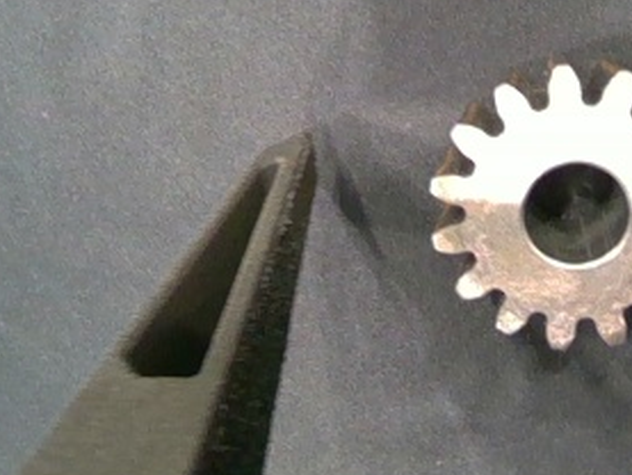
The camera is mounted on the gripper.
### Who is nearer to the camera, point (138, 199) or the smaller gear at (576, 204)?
The smaller gear at (576, 204).

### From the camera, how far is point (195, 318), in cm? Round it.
About 9 centimetres.

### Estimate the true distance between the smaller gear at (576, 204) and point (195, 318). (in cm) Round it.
About 6 centimetres.

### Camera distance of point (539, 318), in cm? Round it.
About 13 centimetres.

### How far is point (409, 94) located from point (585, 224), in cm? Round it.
About 4 centimetres.

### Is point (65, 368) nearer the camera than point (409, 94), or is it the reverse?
Point (409, 94).

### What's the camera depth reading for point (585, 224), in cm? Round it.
About 12 centimetres.

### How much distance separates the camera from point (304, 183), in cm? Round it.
About 12 centimetres.

